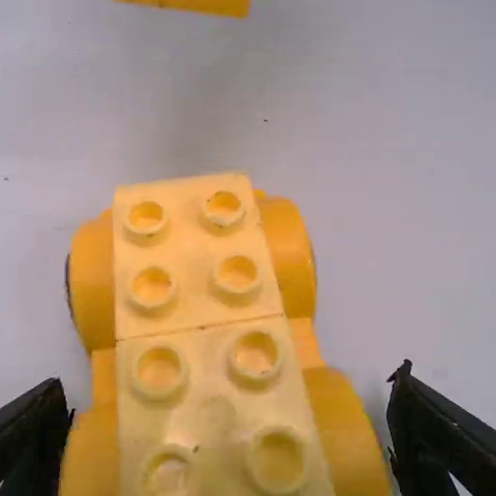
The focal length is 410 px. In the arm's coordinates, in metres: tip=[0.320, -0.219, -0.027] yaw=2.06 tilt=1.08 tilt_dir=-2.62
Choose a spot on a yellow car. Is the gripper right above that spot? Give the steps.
Yellow car: pixel (208, 326)
Where the gripper would land: (227, 398)
Error right in the picture ≈ -0.003 m
Error up in the picture ≈ 0.004 m
Picture right, in the arm's axes = (cos(yaw), sin(yaw)) = (cos(2.06), sin(2.06)) = (-0.470, 0.883)
Picture up, in the arm's axes = (-sin(yaw), cos(yaw)) = (-0.883, -0.470)
Move = error right × picture right + error up × picture up = -0.003 × (-0.470, 0.883) + 0.004 × (-0.883, -0.470) = (-0.002, -0.005) m
Target = tip + move = (0.320, -0.219) + (-0.002, -0.005) = (0.318, -0.224) m
Distance to move = √((-0.002)² + (-0.005)²) = 0.005 m
Lined up (within 0.02 m)? 0.005 < 0.02, so yes
